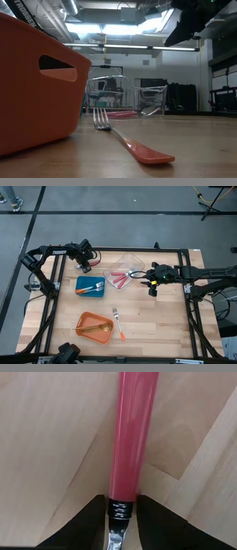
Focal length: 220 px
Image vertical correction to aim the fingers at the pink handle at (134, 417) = up
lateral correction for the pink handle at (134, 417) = right by 0.005 meters
